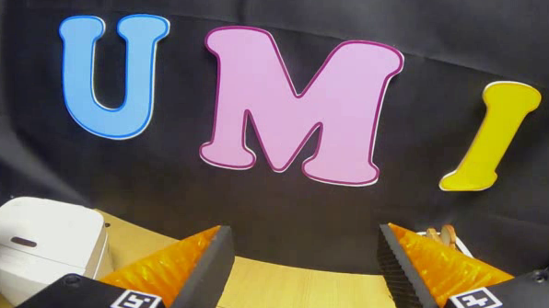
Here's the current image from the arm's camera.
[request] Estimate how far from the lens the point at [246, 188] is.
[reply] About 24.6 inches
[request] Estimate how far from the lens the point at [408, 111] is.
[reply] About 20.1 inches
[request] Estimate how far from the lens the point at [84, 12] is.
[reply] About 19.9 inches
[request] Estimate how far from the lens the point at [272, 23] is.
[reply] About 19.1 inches
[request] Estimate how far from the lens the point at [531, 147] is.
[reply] About 19.4 inches
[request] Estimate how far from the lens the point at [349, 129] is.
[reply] About 20.8 inches
